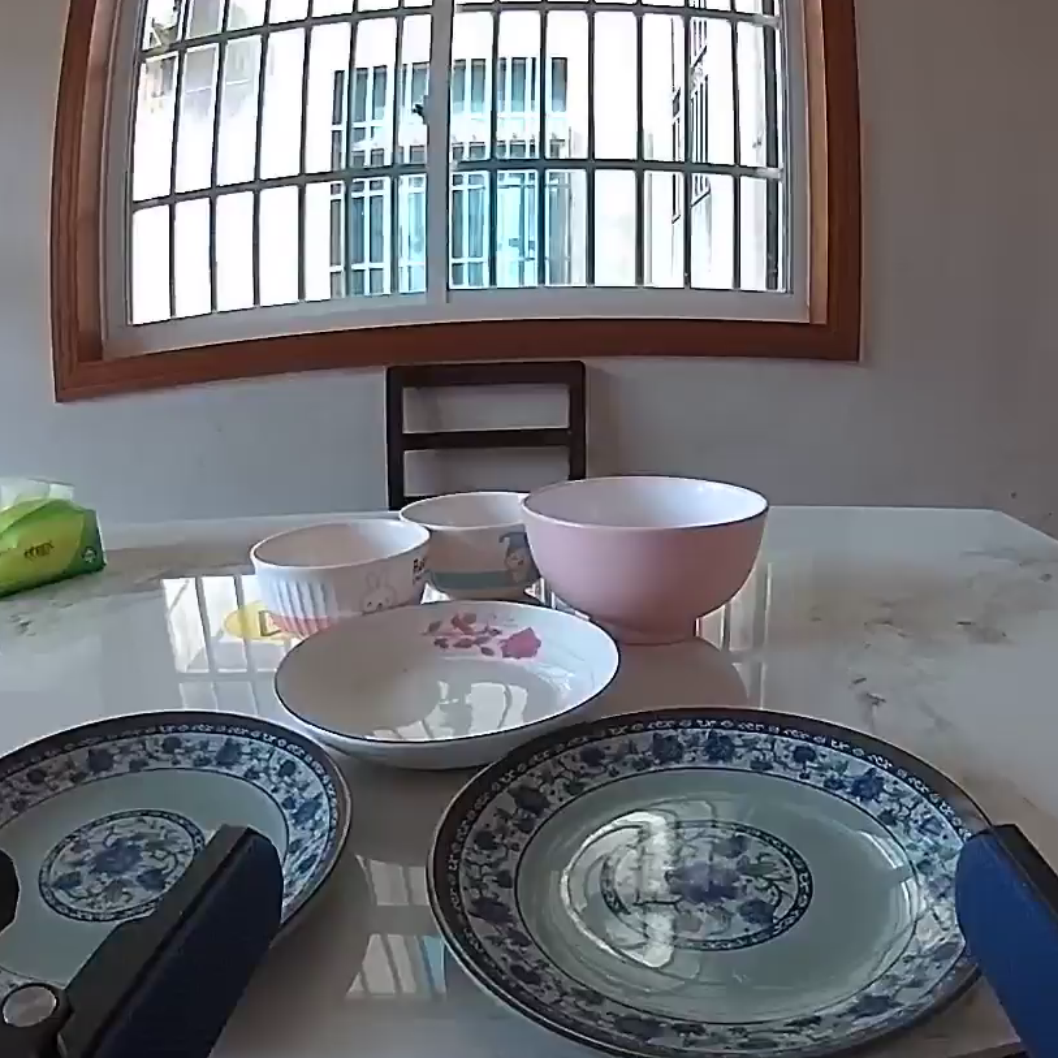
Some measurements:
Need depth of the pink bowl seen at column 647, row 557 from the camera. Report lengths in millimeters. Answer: 437 mm
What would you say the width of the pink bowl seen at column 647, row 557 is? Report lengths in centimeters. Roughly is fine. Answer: 13 cm
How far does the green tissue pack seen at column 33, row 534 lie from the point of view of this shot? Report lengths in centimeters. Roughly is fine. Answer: 58 cm
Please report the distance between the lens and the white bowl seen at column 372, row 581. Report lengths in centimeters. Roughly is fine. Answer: 44 cm
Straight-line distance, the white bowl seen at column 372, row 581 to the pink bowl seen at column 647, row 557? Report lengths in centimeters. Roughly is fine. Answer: 16 cm
